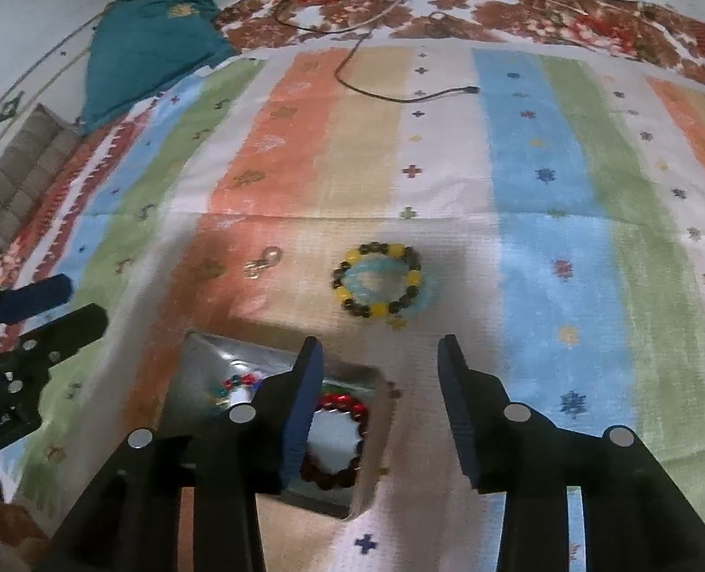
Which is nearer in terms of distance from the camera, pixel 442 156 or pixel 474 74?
pixel 442 156

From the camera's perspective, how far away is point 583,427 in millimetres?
200

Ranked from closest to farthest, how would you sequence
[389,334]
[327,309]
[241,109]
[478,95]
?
1. [389,334]
2. [327,309]
3. [478,95]
4. [241,109]

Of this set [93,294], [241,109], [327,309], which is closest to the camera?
[327,309]

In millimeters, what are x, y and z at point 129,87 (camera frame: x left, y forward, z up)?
(525, 596, 435)

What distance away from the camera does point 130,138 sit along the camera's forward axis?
53.6 cm

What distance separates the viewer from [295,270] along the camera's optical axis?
1.046 ft

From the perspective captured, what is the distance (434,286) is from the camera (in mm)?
282

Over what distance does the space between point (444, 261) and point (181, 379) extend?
226 mm

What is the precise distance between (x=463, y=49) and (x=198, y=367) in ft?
1.96

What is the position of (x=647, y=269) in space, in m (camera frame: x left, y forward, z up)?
(-0.271, 0.244, 0.011)

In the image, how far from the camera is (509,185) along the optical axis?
31.7 cm

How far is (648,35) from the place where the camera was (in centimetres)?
41.6

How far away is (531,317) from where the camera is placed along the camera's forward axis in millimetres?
252

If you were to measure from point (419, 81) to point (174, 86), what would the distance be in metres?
0.50

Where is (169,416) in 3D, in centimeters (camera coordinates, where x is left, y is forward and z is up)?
(12.5, 20.7, -8.9)

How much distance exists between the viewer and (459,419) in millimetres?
88

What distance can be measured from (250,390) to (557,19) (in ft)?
2.77

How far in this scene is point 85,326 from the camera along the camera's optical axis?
0.13 m

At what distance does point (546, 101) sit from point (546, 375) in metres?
0.38

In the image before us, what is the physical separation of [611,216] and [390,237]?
22.4 cm

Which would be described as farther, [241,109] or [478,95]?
[241,109]
